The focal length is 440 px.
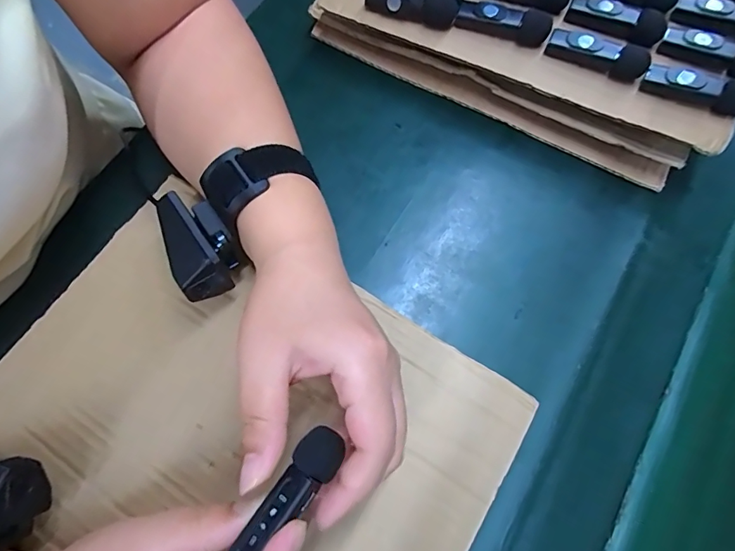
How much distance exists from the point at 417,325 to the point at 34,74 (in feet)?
0.80

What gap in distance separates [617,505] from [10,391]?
0.38 meters

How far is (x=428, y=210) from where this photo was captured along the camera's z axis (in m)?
0.32

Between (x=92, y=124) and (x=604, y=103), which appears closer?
(x=604, y=103)

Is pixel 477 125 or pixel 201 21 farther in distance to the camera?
pixel 477 125

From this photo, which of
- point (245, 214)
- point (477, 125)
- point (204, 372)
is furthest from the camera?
point (477, 125)

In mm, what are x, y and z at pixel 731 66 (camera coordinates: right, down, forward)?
(235, -135, 283)

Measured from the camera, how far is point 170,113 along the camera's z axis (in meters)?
0.27

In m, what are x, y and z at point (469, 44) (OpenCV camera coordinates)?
(0.072, -0.163, 0.307)

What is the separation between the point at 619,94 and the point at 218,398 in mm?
327

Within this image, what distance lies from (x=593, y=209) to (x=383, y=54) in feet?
0.66

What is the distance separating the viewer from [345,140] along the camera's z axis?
338mm

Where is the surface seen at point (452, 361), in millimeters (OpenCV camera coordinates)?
(54, 55, 277)

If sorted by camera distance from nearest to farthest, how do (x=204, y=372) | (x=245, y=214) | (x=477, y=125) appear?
(x=245, y=214) → (x=204, y=372) → (x=477, y=125)

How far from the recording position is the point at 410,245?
1.004 ft

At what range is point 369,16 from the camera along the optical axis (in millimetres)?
317

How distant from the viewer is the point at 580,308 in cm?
29.0

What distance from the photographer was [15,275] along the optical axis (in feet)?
0.94

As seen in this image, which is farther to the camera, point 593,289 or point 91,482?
point 593,289

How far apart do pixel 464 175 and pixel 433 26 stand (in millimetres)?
107

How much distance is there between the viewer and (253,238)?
0.24 meters

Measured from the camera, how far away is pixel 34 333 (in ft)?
0.93
